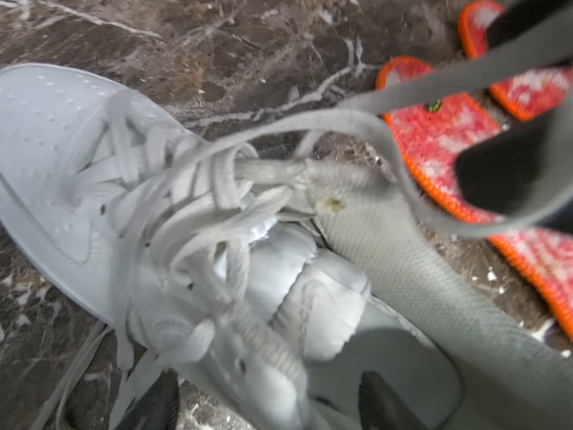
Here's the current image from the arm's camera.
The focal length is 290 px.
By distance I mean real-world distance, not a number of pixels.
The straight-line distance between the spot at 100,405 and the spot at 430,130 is 27cm.
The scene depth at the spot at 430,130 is 22cm.
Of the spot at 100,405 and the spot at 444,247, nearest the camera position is the spot at 100,405.
